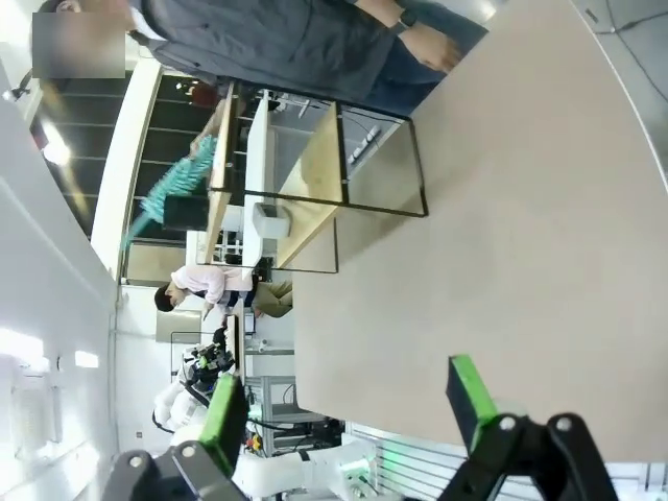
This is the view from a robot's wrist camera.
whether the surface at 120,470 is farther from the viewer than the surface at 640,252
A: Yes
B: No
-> B
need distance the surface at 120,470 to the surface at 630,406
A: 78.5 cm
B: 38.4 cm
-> B
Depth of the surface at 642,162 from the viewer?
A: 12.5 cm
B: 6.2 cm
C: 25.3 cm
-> C
